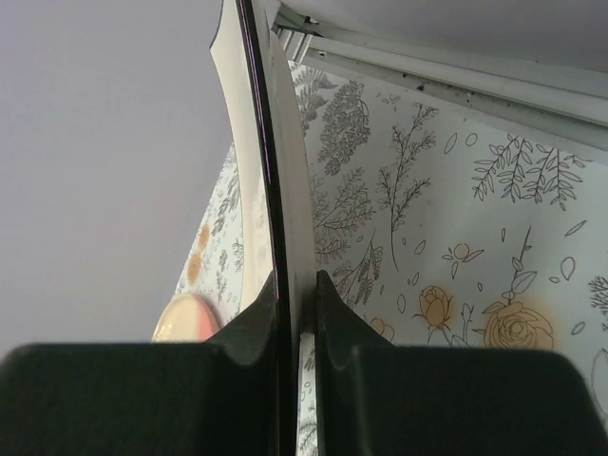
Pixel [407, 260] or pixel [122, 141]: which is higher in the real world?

pixel [122, 141]

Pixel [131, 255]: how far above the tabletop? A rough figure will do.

roughly 57 mm

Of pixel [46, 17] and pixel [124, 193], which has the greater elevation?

pixel [46, 17]

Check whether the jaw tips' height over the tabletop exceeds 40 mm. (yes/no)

yes

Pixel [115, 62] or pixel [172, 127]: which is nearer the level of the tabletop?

pixel [172, 127]

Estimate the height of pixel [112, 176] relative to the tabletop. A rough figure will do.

roughly 102 mm

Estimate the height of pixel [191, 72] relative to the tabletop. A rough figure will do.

roughly 61 mm

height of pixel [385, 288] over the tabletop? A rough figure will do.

roughly 0 mm

